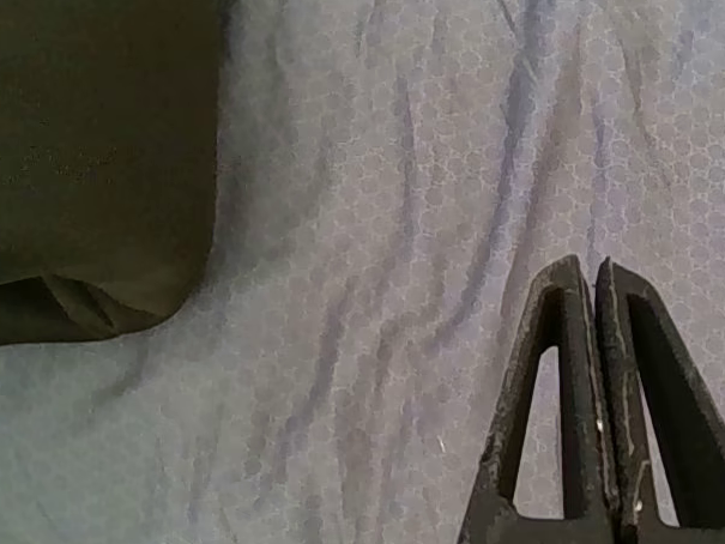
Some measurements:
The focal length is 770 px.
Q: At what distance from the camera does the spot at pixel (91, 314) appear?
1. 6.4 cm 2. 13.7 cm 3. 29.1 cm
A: 3
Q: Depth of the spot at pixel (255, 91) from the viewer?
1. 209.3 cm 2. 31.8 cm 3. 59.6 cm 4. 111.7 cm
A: 2
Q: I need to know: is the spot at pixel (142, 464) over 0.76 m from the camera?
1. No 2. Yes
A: 1
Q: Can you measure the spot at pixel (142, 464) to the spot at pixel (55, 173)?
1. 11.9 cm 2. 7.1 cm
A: 1
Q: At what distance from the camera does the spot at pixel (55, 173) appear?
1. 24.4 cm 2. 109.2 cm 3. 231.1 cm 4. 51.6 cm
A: 1
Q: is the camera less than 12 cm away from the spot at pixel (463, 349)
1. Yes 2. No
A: 2
